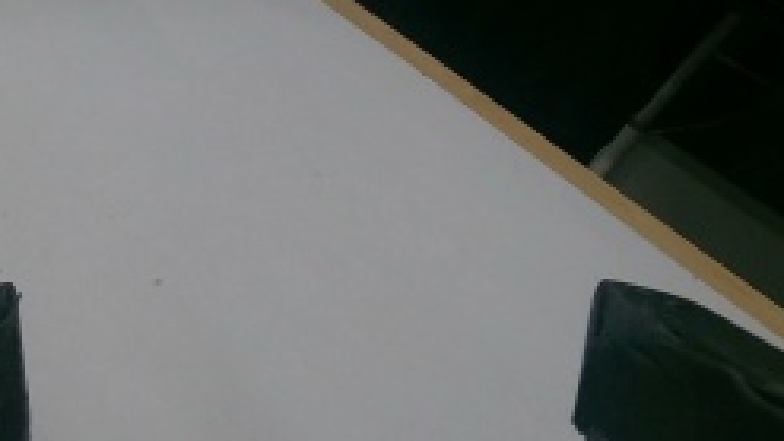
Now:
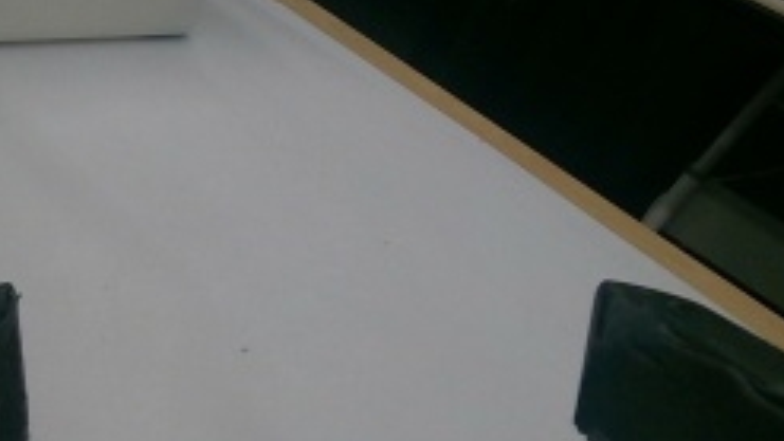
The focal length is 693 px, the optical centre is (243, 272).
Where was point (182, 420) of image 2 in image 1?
[94, 359]
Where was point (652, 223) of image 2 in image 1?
[596, 173]
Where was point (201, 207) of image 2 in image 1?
[125, 137]
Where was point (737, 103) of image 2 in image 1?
[681, 54]
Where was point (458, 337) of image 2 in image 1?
[394, 274]
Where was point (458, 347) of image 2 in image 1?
[394, 284]
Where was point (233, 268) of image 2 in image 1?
[157, 200]
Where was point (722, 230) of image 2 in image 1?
[661, 180]
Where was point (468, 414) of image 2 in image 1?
[401, 351]
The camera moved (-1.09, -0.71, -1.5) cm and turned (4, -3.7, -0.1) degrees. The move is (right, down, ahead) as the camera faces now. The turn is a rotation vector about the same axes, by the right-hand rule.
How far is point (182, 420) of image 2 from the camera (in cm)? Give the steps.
Match in image 1: (94, 359)
Lens distortion: small
Corrected for the turn = (94, 359) rotated by (-4, 3.7, 0.1) degrees = (139, 407)
Shift in x = 139 - 182 = -43 px
Pixels from centre = 139 - 243 = -104 px
Depth = (focal length · move right - pixels from centre · move ahead) / shift = (693 · (-1.09) - (-104) · (-1.5)) / (-43) = (-755.37 - 156) / (-43) = -911.37 / (-43) = 21.2 cm
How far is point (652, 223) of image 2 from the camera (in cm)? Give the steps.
Match in image 1: (596, 173)
Lens distortion: small
Corrected for the turn = (596, 173) rotated by (-4, 3.7, 0.1) degrees = (652, 220)
Shift in y = 220 - 223 = -3 px, too small to triangulate
Depth by eye ≈ 154.7 cm
